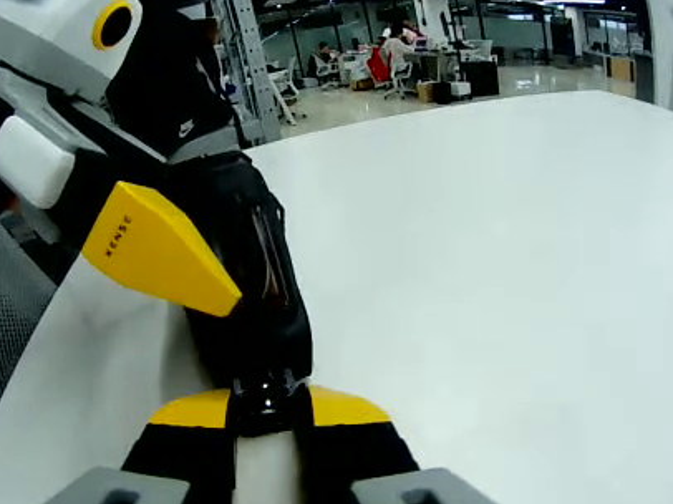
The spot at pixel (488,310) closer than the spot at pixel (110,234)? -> No.
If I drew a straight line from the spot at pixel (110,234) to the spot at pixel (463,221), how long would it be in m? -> Approximately 0.216 metres.
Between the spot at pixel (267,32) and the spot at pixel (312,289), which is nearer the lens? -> The spot at pixel (312,289).
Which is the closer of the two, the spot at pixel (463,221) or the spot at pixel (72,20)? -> The spot at pixel (72,20).
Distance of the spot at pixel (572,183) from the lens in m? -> Approximately 0.259 metres.
